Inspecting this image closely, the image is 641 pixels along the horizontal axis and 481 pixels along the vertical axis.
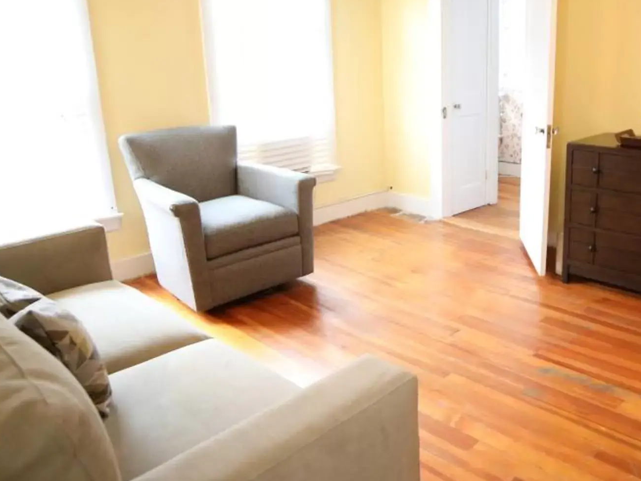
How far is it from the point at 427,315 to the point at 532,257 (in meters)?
1.00

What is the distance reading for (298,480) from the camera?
1251mm

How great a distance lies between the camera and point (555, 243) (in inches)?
158

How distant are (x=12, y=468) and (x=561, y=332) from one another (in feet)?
8.30

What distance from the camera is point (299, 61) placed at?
4.50 meters

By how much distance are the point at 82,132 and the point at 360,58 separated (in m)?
2.13

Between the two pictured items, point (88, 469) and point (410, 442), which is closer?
point (88, 469)

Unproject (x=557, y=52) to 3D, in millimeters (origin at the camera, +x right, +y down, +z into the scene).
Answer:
(1584, -1264, 3640)

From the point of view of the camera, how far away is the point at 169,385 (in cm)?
194

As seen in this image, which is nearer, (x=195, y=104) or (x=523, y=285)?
(x=523, y=285)

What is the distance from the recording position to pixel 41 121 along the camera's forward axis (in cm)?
369

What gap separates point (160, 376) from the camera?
200cm

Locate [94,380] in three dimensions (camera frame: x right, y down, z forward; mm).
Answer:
(-532, 352, 1735)

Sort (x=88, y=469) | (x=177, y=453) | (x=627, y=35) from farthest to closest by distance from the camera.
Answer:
(x=627, y=35) → (x=177, y=453) → (x=88, y=469)

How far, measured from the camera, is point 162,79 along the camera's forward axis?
13.1ft

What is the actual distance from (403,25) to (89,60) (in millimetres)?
2287

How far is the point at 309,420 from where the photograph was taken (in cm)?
129

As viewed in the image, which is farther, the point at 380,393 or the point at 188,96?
the point at 188,96

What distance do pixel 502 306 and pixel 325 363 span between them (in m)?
1.06

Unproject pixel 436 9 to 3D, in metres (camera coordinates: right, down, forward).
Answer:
(0.91, -1.77, 4.36)

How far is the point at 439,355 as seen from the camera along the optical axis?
9.28 ft

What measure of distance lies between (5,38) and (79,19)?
357 millimetres

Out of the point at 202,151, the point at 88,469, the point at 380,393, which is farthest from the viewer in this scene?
the point at 202,151
